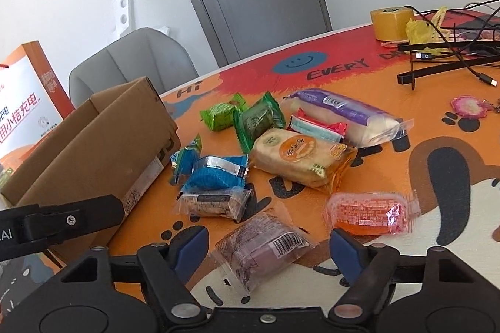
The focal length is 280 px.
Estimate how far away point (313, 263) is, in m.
0.17
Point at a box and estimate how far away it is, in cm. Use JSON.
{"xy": [119, 140], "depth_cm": 24.1}
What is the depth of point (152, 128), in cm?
27.7
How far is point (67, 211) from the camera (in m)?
0.10
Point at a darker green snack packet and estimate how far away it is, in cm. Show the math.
Position in the image: (265, 115)
Endpoints: (237, 135), (279, 108)
Size in the image = sqrt((279 - 237)**2 + (135 - 108)**2) = 50 px
True size ~ 5.1 cm
Distance from the camera = focal length * true size / size in the image = 280 * 5.1 / 50 = 28.6 cm
